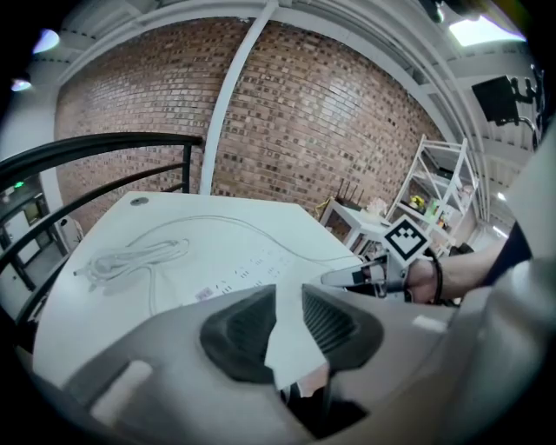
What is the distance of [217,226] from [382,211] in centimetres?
151.5

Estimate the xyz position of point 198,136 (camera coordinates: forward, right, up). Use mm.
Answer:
(928, -748, 754)

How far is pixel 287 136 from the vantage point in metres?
1.027

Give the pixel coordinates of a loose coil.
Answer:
[130, 256]

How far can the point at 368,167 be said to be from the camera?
3.885ft

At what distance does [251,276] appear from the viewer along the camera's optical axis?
0.245 meters

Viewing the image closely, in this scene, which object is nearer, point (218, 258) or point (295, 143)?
point (218, 258)

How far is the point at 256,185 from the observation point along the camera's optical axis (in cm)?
122.0

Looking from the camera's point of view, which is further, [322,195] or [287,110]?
[322,195]

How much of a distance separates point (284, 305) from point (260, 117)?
4.210 ft

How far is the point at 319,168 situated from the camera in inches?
46.26

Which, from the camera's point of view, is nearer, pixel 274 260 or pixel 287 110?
pixel 274 260

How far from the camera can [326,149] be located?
1.093m

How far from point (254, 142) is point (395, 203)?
1.791m

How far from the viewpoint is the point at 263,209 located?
0.538m

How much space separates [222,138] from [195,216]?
100.6cm

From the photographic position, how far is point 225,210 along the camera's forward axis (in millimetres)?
439

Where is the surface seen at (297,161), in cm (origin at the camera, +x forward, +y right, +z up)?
(113.6, 14.0, 55.4)
